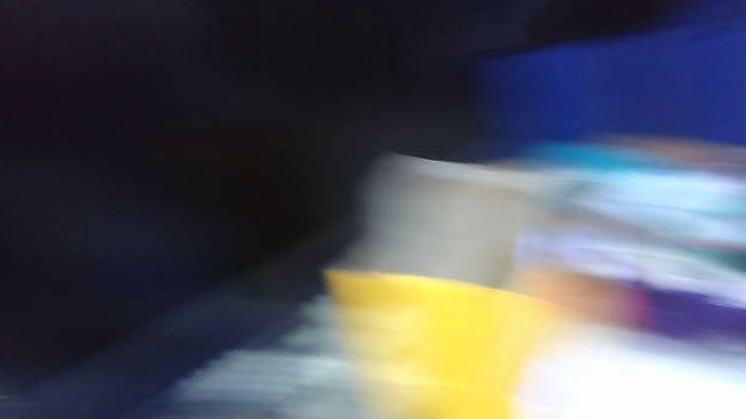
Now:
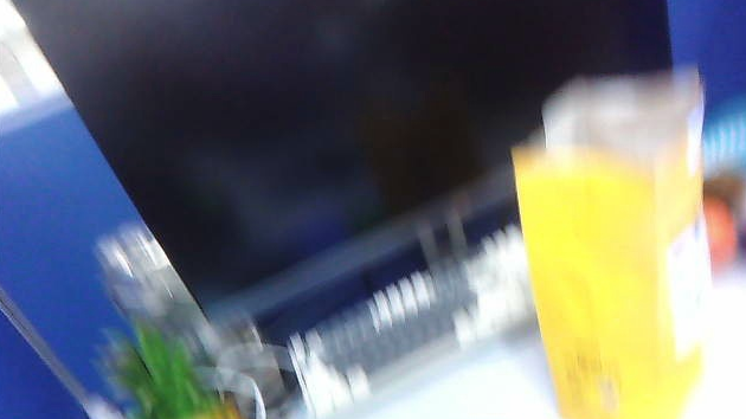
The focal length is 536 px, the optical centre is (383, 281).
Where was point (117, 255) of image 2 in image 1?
out of view
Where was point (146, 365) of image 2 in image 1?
out of view
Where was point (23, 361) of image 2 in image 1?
out of view
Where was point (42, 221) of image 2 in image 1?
out of view
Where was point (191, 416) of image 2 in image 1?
out of view
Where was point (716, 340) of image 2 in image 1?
out of view
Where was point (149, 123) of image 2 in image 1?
out of view
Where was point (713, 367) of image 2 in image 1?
out of view
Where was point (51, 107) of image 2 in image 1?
out of view
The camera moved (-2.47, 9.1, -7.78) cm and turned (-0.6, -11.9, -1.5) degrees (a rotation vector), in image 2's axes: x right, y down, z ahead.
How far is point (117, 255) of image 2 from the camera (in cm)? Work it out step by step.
Match in image 1: out of view, so can't triangulate
Estimated depth: about 57.6 cm
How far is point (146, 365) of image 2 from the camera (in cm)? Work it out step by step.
Match in image 1: out of view, so can't triangulate
Estimated depth: about 49.3 cm
